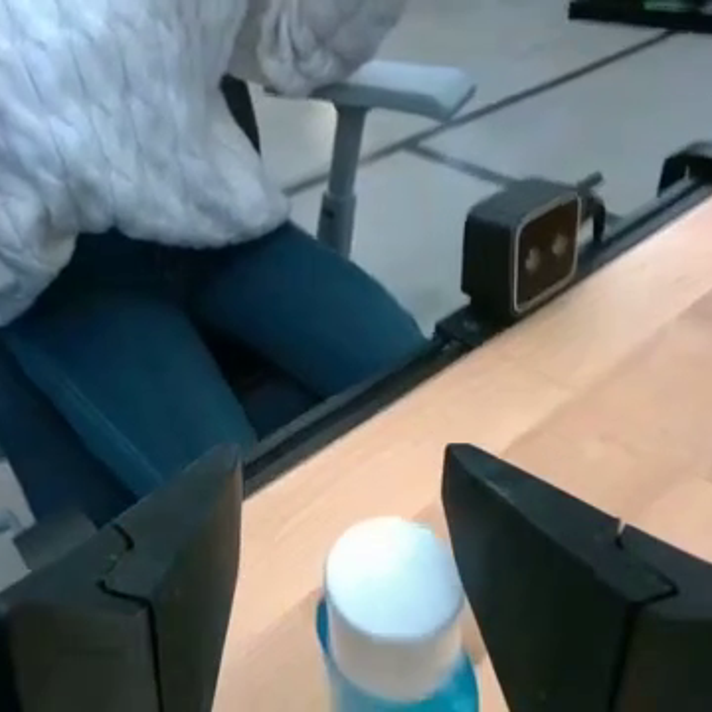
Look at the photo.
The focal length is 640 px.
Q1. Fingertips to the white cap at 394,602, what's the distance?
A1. 23 millimeters

